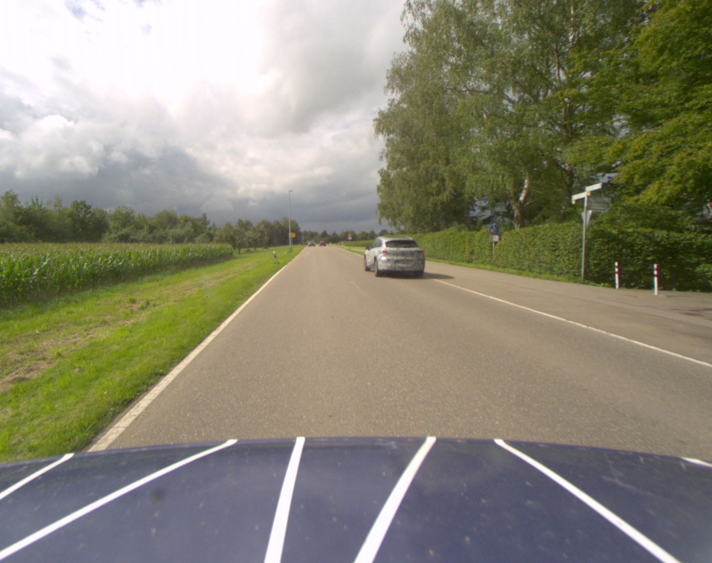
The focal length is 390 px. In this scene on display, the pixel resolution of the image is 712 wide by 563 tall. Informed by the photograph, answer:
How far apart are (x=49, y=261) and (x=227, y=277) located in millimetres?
8169

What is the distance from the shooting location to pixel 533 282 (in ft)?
55.8

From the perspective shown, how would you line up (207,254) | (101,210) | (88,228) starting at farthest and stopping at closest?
(101,210) > (88,228) > (207,254)

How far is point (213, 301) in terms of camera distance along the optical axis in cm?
1083

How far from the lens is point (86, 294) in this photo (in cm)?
1261

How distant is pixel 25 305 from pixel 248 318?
26.4ft

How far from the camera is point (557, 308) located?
10224mm

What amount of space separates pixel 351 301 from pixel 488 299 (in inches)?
146

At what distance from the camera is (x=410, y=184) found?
123 ft

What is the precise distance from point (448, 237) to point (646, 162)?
2124 centimetres

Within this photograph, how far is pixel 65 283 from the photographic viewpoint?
12.4 metres

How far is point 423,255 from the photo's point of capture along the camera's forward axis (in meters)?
13.6

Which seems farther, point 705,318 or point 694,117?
point 694,117

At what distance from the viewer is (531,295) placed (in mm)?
12239

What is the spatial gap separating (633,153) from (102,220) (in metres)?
83.1

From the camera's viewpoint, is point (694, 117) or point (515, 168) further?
point (515, 168)

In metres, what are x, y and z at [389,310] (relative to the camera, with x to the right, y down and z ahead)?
(0.68, 0.63, 9.17)

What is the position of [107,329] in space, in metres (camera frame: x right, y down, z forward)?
(-5.72, 1.11, 8.26)

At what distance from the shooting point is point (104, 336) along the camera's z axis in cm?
741

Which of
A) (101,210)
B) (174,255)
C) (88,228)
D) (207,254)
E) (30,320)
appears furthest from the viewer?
(101,210)

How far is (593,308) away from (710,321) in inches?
76.8

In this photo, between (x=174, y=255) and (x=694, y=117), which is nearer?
(x=694, y=117)

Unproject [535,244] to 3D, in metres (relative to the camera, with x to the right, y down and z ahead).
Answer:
(8.09, -1.80, 19.14)
